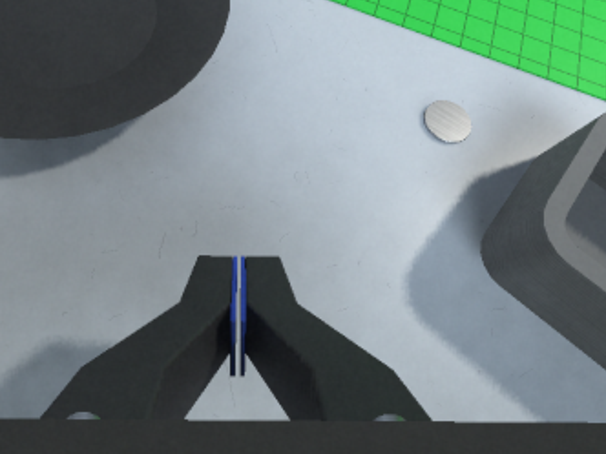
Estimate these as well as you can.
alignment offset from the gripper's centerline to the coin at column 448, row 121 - Right 9.4 centimeters, then up 3.2 centimeters.
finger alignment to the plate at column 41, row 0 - Left 8.9 centimeters, then up 8.4 centimeters.
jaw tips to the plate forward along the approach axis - 10.4 centimeters.
